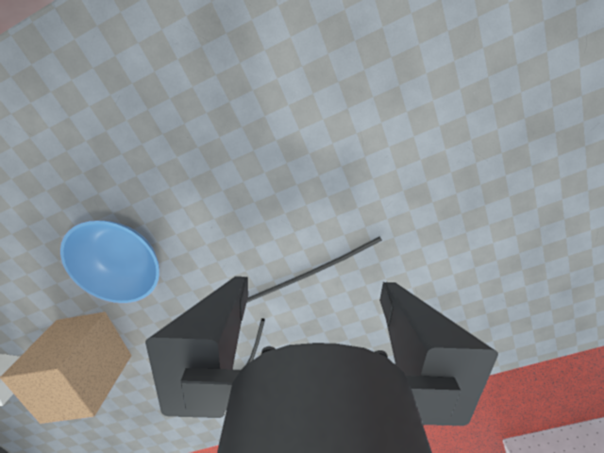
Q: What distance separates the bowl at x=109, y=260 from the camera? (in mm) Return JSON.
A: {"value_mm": 370}
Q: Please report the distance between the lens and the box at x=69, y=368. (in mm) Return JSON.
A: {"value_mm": 343}
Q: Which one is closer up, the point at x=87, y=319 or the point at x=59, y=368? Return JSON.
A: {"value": "point at x=59, y=368"}
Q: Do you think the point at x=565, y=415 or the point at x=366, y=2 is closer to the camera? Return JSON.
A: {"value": "point at x=366, y=2"}
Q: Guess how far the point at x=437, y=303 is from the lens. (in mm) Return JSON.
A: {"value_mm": 392}
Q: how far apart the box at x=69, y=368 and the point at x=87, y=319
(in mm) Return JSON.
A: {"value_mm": 69}
